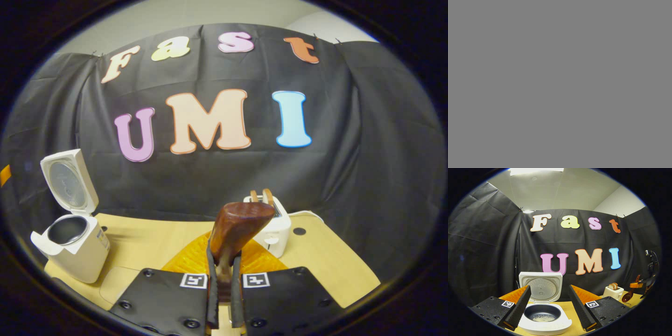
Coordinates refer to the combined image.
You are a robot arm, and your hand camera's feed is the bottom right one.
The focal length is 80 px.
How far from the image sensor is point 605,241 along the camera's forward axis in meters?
0.730

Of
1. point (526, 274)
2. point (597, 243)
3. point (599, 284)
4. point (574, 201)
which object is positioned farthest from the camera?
point (574, 201)

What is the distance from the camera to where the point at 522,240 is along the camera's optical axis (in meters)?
0.786

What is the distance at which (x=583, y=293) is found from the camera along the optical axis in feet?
0.346

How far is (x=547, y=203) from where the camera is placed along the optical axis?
156.8 cm

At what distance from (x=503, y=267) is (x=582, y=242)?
84.6cm

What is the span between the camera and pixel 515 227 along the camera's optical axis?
749mm

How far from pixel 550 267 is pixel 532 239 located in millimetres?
430

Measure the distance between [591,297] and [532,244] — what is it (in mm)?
827

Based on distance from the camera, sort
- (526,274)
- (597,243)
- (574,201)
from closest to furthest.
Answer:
(526,274), (597,243), (574,201)

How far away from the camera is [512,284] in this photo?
0.588 meters

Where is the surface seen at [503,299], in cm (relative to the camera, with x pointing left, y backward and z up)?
(7.6, -6.0, -7.8)

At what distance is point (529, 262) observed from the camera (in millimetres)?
760

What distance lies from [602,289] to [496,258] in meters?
1.083

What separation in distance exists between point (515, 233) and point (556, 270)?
0.673 m

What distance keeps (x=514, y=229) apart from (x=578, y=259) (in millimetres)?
825

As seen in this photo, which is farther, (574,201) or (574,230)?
(574,201)

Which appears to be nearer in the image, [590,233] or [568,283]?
[568,283]

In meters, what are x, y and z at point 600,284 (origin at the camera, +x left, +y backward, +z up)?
(-0.437, -0.627, -0.374)

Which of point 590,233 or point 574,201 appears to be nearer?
point 590,233

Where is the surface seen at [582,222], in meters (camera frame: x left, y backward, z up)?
(-0.290, -0.815, 0.406)

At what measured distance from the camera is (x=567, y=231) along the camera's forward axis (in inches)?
31.52

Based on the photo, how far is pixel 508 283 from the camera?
55.8 centimetres
